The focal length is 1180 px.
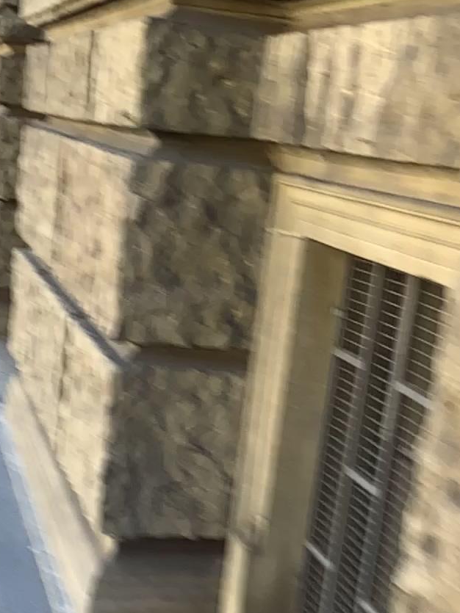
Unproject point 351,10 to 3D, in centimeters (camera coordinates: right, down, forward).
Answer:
(23, -57, 237)

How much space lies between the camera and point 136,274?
9.46 ft

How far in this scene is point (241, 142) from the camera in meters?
2.85

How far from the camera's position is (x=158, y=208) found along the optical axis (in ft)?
9.29

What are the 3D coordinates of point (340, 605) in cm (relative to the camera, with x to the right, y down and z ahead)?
(25, 68, 265)

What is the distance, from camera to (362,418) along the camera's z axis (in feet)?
8.73

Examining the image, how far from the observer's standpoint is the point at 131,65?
3077 millimetres

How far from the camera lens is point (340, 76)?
7.83 feet

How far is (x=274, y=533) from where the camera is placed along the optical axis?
2989 mm

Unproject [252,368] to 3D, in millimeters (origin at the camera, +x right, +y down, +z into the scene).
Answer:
(55, 154, 2919)

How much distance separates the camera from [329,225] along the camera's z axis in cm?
255

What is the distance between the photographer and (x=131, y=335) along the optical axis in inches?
115
